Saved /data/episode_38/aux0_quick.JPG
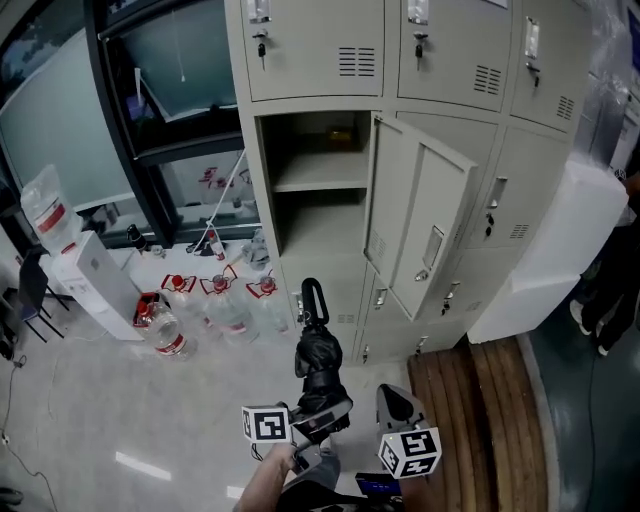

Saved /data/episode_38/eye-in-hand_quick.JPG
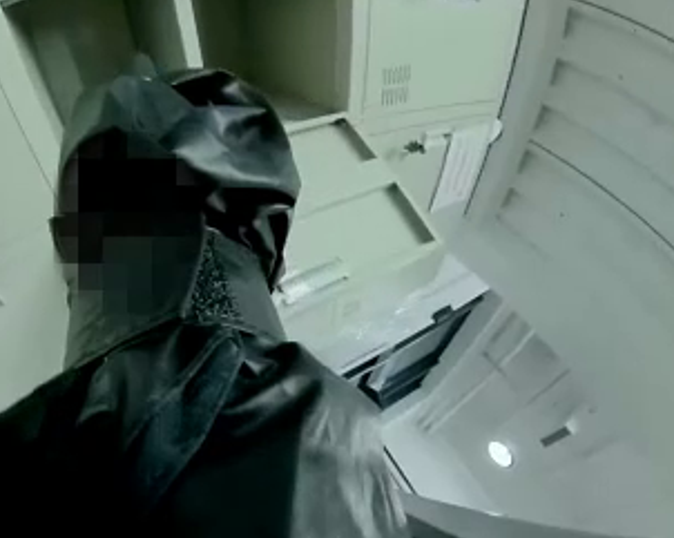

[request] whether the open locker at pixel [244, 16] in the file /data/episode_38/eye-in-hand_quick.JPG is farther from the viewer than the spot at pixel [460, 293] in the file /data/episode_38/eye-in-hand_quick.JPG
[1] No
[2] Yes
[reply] 1
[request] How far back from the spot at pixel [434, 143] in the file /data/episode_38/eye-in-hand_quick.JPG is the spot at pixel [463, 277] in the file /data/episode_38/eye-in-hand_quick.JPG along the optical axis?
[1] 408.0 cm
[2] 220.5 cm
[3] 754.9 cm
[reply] 2
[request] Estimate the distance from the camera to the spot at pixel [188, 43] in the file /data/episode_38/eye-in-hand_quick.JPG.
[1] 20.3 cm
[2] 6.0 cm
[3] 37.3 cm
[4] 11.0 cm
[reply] 3
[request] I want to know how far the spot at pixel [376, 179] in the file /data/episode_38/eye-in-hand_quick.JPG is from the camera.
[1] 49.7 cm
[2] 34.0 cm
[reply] 1
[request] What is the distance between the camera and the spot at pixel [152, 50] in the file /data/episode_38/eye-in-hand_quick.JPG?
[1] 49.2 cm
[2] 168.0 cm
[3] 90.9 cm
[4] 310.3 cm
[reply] 1
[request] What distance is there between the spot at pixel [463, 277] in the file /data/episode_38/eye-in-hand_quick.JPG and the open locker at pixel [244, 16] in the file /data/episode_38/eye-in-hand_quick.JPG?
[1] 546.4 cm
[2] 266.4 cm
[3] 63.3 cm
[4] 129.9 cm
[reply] 2
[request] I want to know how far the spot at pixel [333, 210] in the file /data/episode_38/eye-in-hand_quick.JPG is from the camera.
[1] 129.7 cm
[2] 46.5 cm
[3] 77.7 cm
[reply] 2
